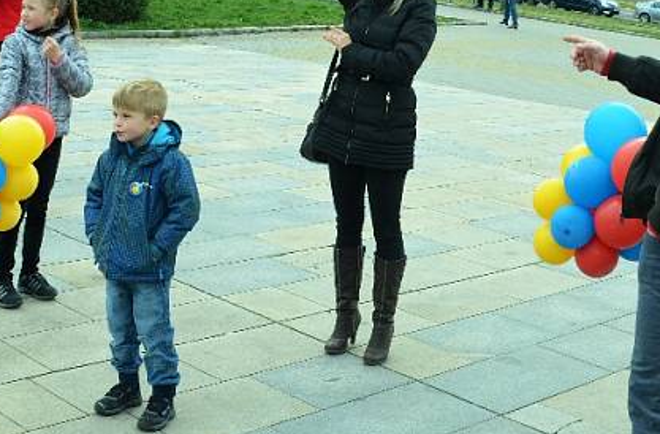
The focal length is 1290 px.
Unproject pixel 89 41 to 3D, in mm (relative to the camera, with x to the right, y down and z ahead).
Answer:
(-3903, -2840, 20992)

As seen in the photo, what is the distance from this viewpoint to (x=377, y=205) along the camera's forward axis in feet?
19.9

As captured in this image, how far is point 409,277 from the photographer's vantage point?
25.8ft

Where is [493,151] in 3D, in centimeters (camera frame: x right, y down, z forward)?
(162, -65, 1281)

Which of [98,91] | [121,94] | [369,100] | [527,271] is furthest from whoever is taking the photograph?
[98,91]

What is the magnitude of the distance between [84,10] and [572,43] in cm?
1907

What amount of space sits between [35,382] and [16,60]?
177 cm

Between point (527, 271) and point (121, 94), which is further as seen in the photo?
point (527, 271)

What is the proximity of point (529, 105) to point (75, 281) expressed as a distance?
34.4 ft

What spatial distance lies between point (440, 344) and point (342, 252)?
759 millimetres

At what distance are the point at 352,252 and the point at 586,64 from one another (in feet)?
6.90

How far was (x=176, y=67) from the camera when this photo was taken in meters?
18.1

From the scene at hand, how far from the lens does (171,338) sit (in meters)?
5.22

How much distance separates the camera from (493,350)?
21.4 ft

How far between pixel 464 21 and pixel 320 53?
1135cm

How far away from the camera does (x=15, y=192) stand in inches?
243

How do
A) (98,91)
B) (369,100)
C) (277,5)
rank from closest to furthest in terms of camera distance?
1. (369,100)
2. (98,91)
3. (277,5)

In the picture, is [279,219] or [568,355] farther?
[279,219]

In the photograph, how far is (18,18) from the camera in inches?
354

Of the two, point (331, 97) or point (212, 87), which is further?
point (212, 87)

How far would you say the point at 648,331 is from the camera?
3.82 metres

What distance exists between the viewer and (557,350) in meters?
6.59

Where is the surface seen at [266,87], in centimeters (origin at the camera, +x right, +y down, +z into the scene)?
(-81, -164, 1645)
